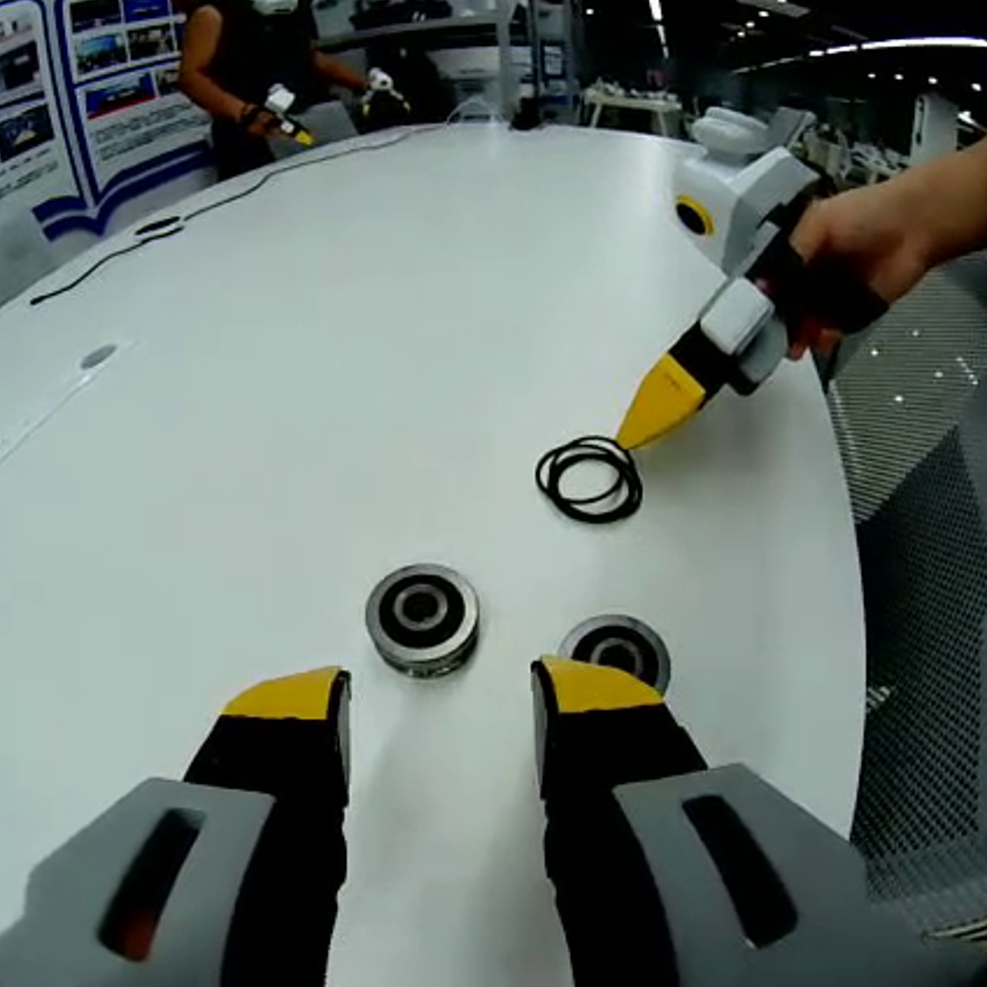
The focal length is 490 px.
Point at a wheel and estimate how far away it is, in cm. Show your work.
Position in the image: (422, 622)
Opposite edges: (366, 620), (478, 620)
Size in the image = 478 − 366 = 112 px
Actual size ≈ 4.0 cm
Depth = focal length × actual size / size in the image = 490 × 4.0 / 112 = 17.5 cm
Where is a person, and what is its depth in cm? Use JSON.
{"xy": [261, 33], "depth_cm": 97.7}
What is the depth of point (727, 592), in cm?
18.0
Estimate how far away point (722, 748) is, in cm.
13.2
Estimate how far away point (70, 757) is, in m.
0.138
